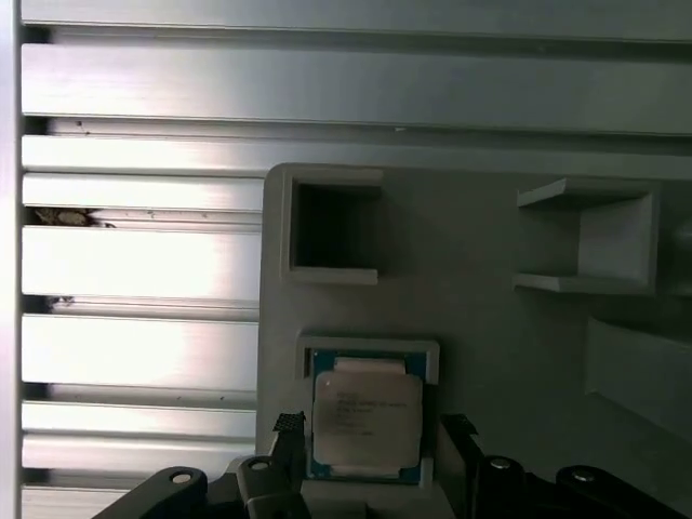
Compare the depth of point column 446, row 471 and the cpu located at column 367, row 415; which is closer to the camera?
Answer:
Should be point column 446, row 471.
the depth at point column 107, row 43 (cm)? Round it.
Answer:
About 19 cm.
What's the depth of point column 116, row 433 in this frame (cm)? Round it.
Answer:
That's 19 cm.
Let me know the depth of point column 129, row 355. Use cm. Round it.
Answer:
Roughly 19 cm from the viewpoint.
